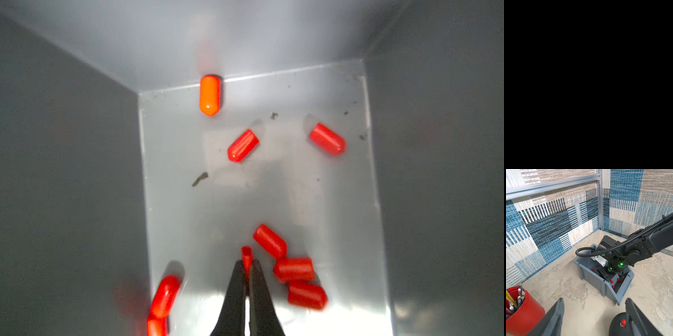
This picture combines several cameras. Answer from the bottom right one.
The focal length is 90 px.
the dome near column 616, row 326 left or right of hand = right
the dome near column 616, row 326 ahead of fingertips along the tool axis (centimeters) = 8.2
